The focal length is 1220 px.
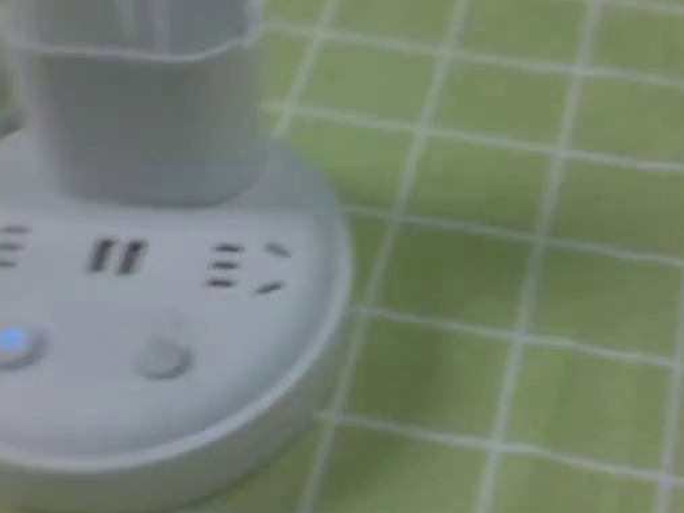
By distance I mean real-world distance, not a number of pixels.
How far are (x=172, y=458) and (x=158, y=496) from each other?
0.016m

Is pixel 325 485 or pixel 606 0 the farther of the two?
pixel 606 0

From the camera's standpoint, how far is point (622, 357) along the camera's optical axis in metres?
0.361

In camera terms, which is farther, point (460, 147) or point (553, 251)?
point (460, 147)

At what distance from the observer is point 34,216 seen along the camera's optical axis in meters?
0.358

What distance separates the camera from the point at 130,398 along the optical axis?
318mm

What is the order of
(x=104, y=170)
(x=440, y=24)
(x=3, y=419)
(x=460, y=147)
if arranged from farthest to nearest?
(x=440, y=24)
(x=460, y=147)
(x=104, y=170)
(x=3, y=419)

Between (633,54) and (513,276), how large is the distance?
11.1cm

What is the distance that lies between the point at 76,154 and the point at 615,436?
0.172 metres

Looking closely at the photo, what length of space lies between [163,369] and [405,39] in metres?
0.183

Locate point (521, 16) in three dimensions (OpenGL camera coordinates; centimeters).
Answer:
(6.6, 8.8, -45.8)

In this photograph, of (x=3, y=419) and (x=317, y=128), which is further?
(x=317, y=128)

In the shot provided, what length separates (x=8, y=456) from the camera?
1.024 ft

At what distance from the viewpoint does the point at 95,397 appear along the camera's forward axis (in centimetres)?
31.8

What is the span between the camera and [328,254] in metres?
0.352

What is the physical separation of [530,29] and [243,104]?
0.156 meters

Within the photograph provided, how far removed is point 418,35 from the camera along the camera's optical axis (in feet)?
1.485

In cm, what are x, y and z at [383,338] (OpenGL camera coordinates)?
(1.3, -2.5, -36.8)

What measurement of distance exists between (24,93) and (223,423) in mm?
104

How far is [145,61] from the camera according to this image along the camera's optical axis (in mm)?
321

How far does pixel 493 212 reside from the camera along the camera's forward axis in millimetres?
399

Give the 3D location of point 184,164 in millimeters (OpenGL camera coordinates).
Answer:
(-44, 26, -348)

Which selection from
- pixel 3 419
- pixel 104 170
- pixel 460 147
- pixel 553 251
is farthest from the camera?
pixel 460 147
